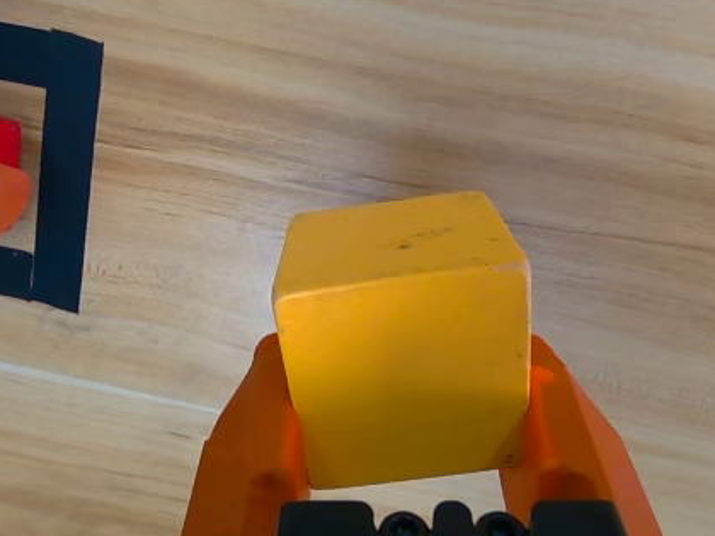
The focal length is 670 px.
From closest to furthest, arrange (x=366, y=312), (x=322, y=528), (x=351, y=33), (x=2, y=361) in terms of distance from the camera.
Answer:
(x=322, y=528)
(x=366, y=312)
(x=351, y=33)
(x=2, y=361)

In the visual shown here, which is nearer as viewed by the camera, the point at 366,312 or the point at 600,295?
the point at 366,312

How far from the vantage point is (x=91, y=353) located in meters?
0.269

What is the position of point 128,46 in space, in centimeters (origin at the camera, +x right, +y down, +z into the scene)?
(-8.1, -7.8, 24.5)

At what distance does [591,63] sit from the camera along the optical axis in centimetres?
23.1

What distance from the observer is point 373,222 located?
13.2 centimetres

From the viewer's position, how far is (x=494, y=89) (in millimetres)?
236

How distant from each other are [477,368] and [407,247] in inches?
0.96

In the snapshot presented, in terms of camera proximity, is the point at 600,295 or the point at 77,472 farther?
the point at 77,472

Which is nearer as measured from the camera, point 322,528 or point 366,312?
point 322,528

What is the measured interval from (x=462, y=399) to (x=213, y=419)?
17.5cm

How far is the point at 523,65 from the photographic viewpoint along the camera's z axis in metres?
0.233

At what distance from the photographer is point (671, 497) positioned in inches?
10.13

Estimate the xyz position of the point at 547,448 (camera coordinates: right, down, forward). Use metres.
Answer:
(0.031, 0.029, 0.106)

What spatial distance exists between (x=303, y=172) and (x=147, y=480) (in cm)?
14.5

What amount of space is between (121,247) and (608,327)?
188mm

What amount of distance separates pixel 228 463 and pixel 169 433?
0.591 feet

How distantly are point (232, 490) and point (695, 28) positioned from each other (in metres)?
0.216

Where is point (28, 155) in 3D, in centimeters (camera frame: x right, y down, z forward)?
(-12.4, -4.2, 25.6)

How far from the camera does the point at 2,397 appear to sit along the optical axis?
0.276 metres

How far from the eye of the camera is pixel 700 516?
0.258m

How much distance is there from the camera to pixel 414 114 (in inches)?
9.44

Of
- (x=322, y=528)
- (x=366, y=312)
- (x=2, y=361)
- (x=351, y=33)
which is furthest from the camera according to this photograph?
(x=2, y=361)
